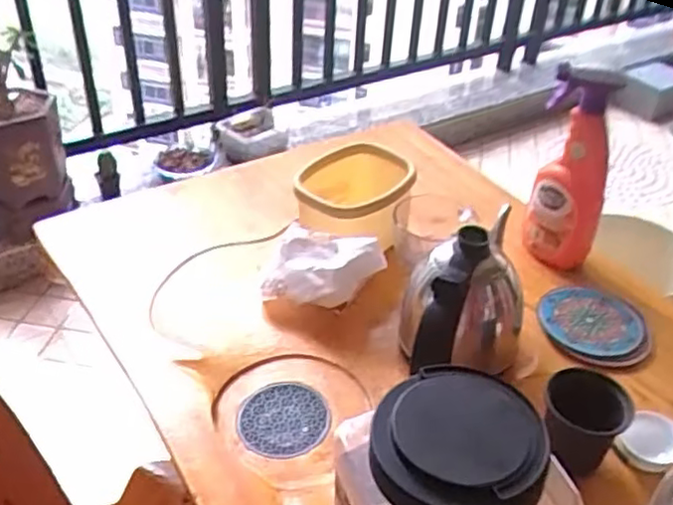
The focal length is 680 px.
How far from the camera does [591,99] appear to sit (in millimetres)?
748

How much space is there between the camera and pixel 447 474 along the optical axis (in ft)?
1.20

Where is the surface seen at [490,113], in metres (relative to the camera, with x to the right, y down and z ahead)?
(0.619, -0.557, 2.709)

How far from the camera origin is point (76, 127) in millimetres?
2270

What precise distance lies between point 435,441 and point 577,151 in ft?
1.64

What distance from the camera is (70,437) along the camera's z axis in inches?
65.08

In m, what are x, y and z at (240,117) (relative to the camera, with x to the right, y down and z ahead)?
(-0.312, -0.436, 2.195)

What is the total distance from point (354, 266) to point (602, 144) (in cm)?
32.8

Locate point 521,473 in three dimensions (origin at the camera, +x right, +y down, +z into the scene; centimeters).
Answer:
(10.1, 12.1, 36.8)

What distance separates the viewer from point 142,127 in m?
2.26

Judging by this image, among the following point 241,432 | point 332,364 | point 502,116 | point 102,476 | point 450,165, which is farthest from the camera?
point 502,116

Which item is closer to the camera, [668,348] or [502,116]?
[668,348]

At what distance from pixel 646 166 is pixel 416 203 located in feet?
5.81

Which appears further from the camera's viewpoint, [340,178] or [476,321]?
[340,178]

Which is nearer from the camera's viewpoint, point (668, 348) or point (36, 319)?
point (668, 348)

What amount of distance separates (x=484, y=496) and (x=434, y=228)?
57.1 cm

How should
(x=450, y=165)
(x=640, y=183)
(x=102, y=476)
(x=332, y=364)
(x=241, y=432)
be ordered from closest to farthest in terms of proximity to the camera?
(x=241, y=432) < (x=332, y=364) < (x=450, y=165) < (x=102, y=476) < (x=640, y=183)

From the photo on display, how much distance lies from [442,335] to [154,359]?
0.31m

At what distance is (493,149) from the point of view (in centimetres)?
253.3

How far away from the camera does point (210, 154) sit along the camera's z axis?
2.18 meters

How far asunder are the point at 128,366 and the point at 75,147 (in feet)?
5.63

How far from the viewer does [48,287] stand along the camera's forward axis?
6.158 feet

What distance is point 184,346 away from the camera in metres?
0.72
